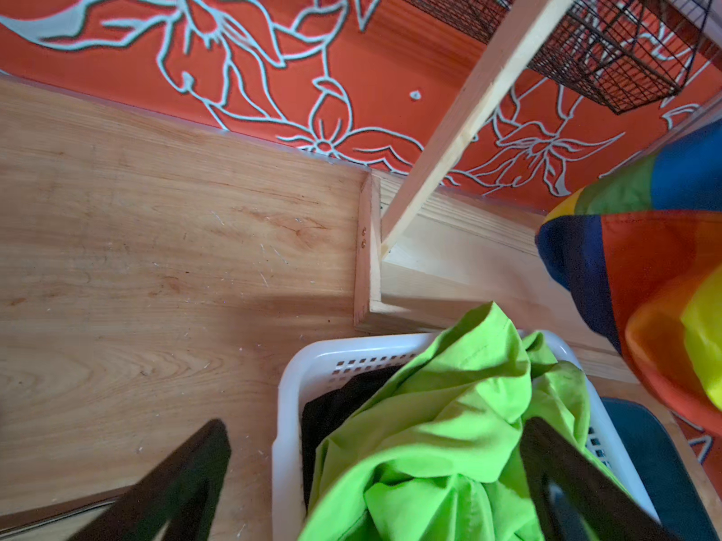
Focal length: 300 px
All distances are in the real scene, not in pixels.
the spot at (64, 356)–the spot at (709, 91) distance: 40.5 in
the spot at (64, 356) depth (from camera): 10.6 in
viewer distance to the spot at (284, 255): 15.7 in
